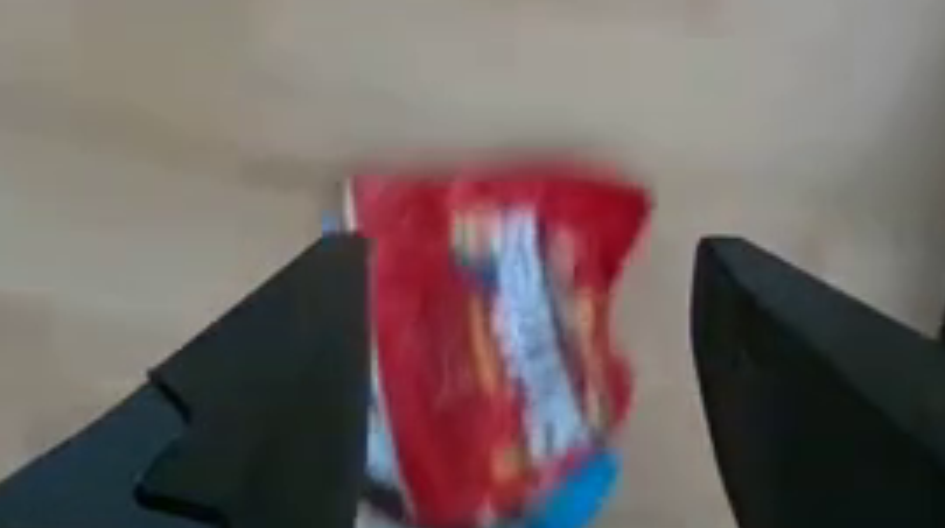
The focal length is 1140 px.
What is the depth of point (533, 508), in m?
0.28
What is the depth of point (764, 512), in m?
0.09
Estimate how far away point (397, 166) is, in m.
0.26
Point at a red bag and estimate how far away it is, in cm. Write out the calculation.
Pixel: (505, 239)
Edges: (497, 173), (511, 512)
Span in the image = sqrt((511 - 497)^2 + (512 - 173)^2) = 339 px
Actual span ≈ 8.3 cm
Depth = focal length * actual span / span in the image = 1140 * 8.3 / 339 = 27.9 cm
